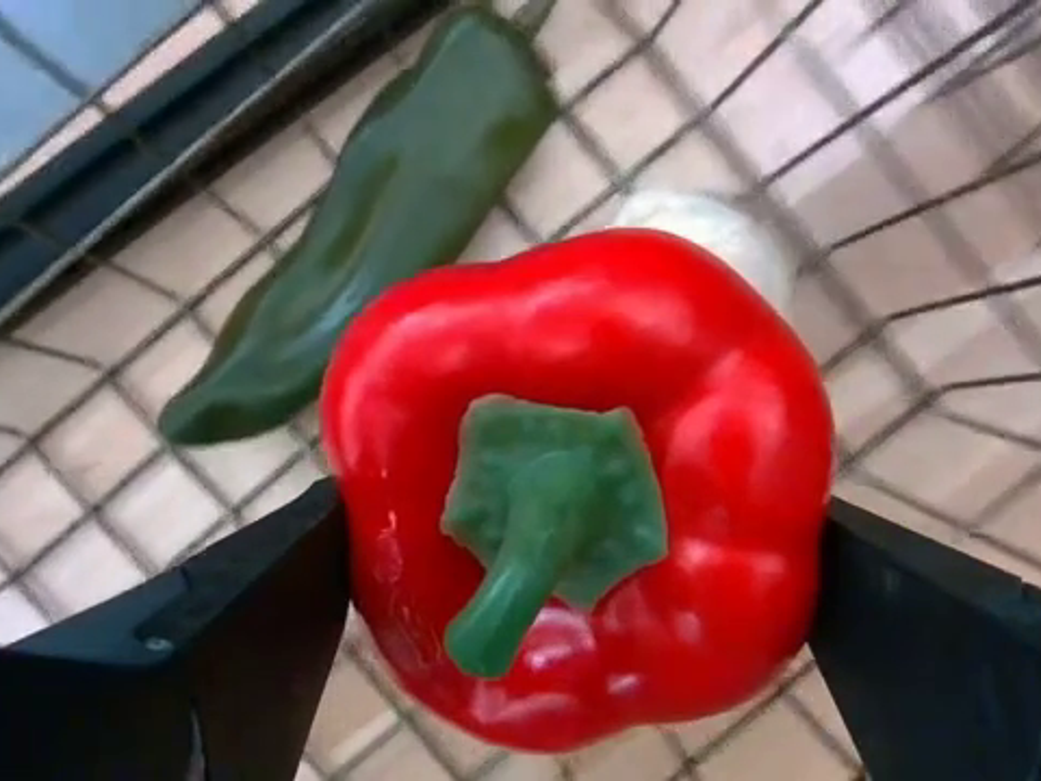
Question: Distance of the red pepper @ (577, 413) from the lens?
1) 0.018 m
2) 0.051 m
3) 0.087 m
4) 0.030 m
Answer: 3)

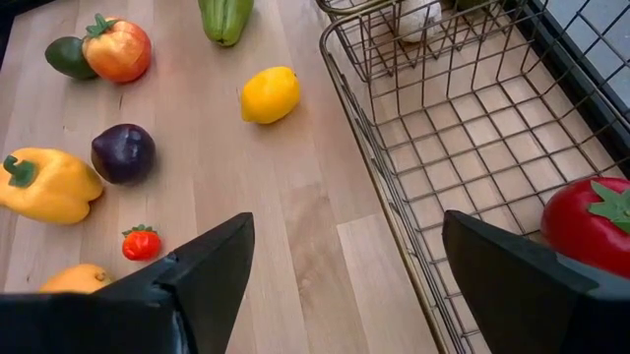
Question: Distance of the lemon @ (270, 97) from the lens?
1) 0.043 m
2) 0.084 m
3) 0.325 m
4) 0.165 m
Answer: 3)

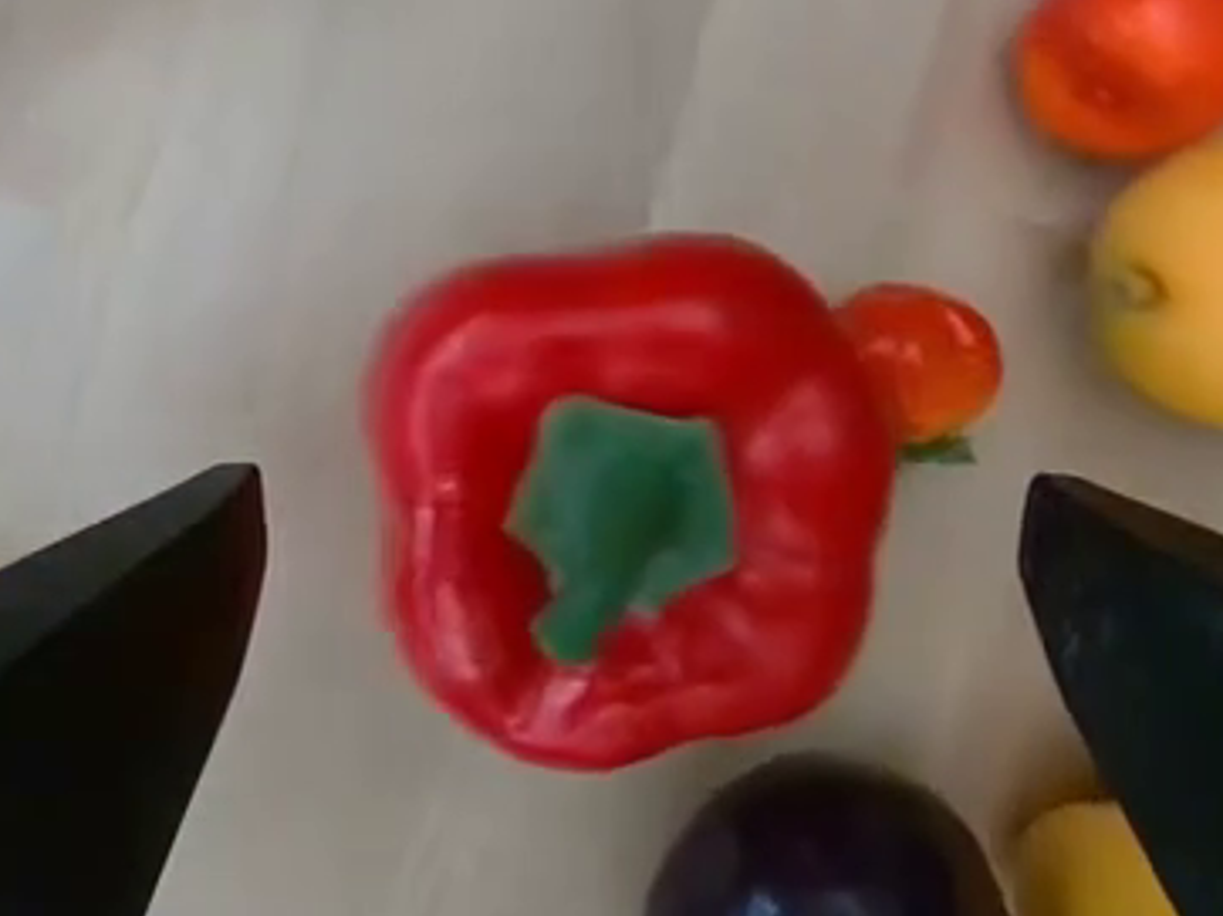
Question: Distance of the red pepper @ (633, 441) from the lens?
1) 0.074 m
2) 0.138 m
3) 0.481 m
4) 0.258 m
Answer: 2)

